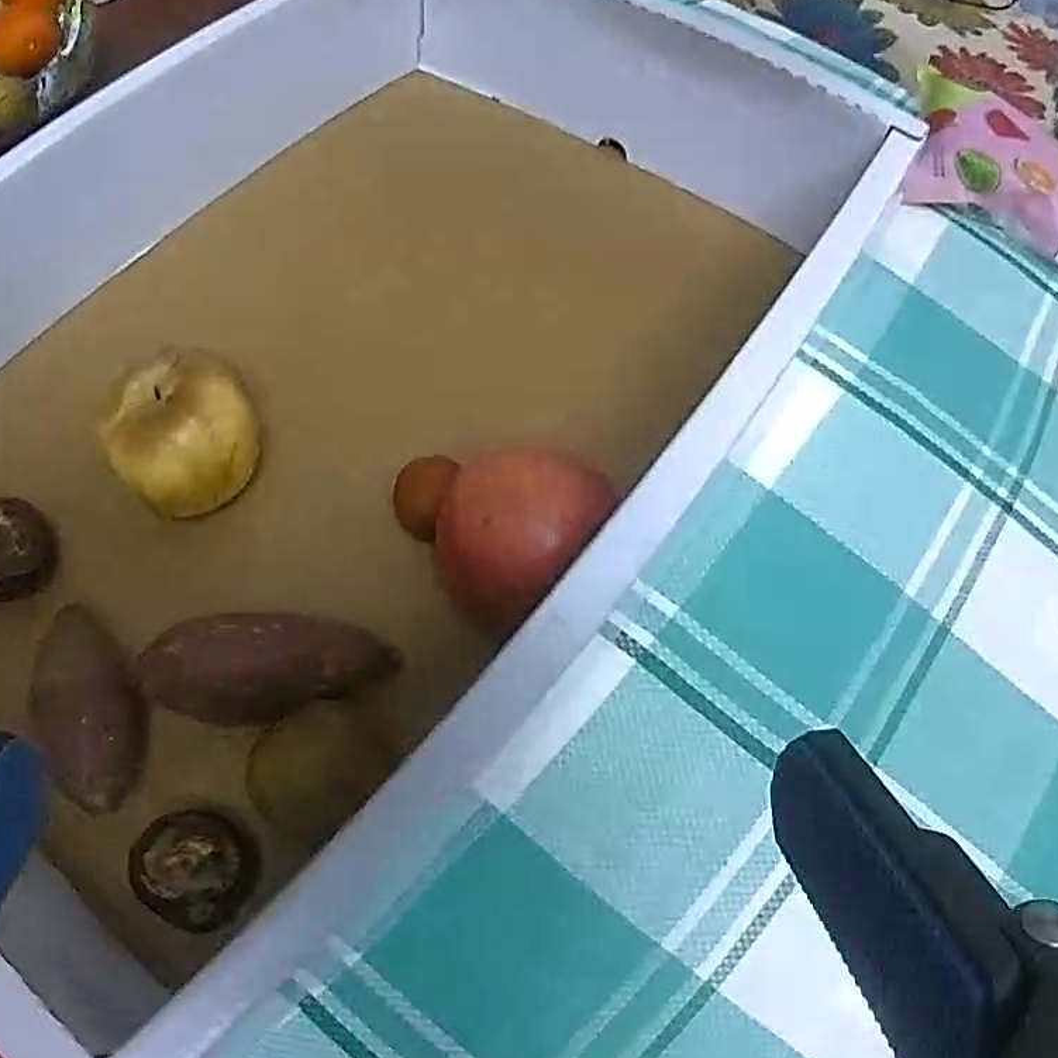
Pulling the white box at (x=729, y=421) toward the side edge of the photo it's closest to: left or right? right
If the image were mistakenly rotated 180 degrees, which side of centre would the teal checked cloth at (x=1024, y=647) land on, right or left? left
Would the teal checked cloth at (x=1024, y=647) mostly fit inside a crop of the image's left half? no
